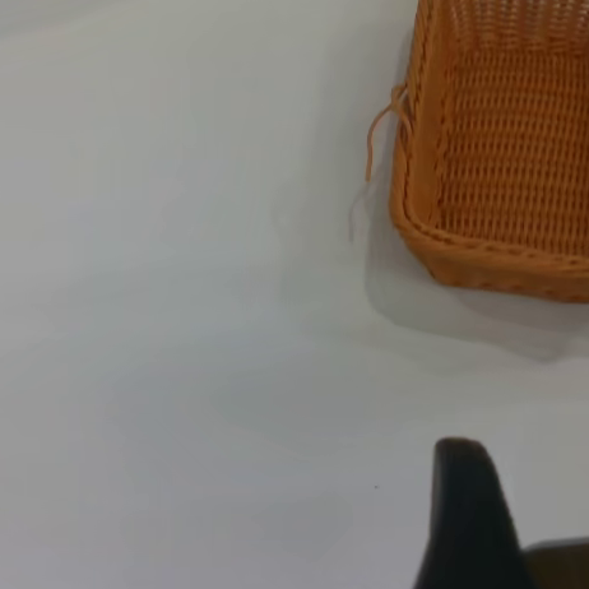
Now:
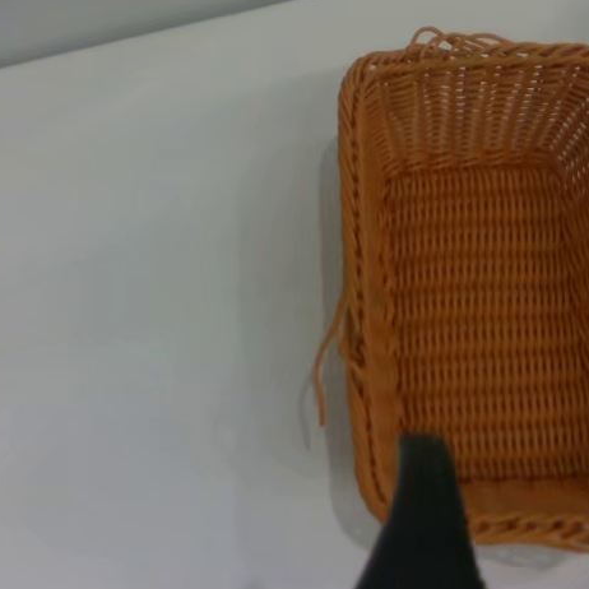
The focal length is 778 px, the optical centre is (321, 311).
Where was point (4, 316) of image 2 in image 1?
[118, 104]
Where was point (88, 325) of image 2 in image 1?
[185, 122]
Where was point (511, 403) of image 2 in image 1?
[538, 225]
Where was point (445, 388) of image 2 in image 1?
[481, 206]
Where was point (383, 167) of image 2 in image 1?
[457, 40]
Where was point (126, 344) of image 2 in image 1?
[213, 140]
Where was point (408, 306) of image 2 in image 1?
[460, 144]
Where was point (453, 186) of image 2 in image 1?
[516, 64]
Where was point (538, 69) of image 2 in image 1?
out of view
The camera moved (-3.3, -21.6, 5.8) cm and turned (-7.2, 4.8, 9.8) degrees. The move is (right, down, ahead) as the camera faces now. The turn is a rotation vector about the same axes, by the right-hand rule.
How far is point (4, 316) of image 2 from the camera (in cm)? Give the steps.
Same point in image 1: (118, 104)
Lens distortion: small
Without the rotation = (118, 104) rotated by (7.2, -4.8, -9.8) degrees = (-7, 35)
Disparity in y = 35 - 316 = -281 px
Pixels from centre = 35 - 311 = -276 px
Depth = (focal length · move down - pixels from centre · move ahead) / disparity = (778 · (-21.6) - (-276) · 5.8) / (-281) = (-16804.8 - (-1600.8)) / (-281) = -15204 / (-281) = 54.1 cm
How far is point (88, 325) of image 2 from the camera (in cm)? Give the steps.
Same point in image 1: (185, 122)
Lens distortion: small
Without the rotation = (185, 122) rotated by (7.2, -4.8, -9.8) degrees = (69, 44)
Disparity in y = 44 - 325 = -281 px
Pixels from centre = 44 - 311 = -267 px
Depth = (focal length · move down - pixels from centre · move ahead) / disparity = (778 · (-21.6) - (-267) · 5.8) / (-281) = (-16804.8 - (-1548.6)) / (-281) = -15256.2 / (-281) = 54.3 cm
